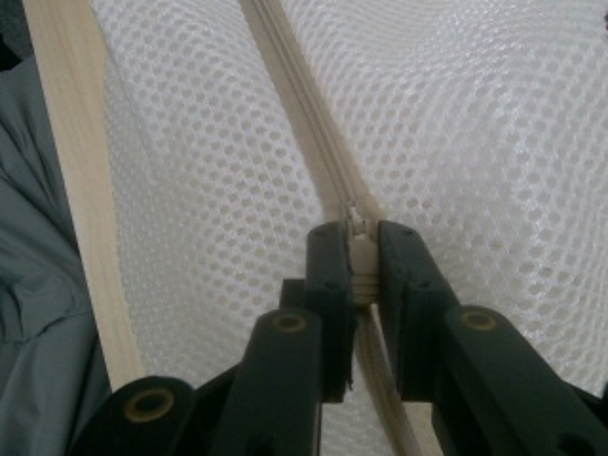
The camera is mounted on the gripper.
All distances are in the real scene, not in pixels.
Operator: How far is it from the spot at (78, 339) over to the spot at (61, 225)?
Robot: ~0.069 m
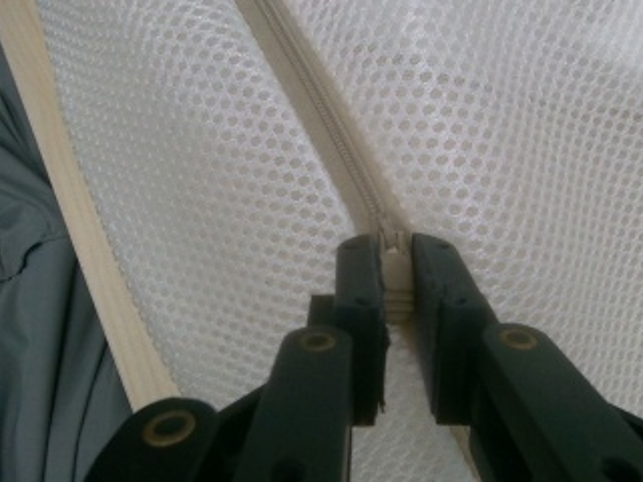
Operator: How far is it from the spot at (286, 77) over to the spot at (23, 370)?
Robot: ~0.216 m
